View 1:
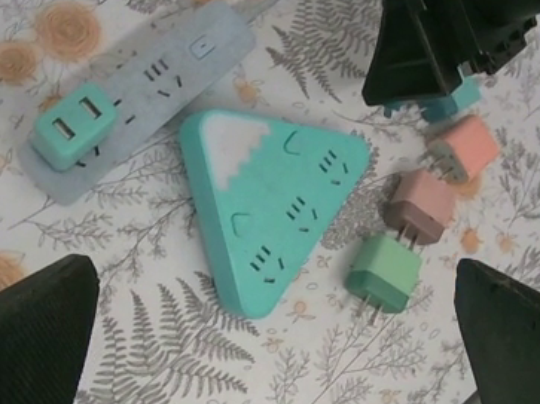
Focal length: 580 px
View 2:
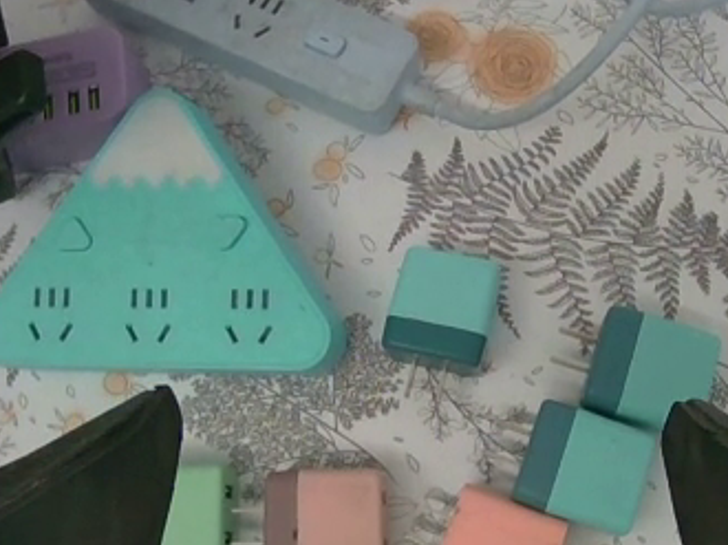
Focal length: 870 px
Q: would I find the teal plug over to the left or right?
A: right
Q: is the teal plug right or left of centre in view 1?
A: left
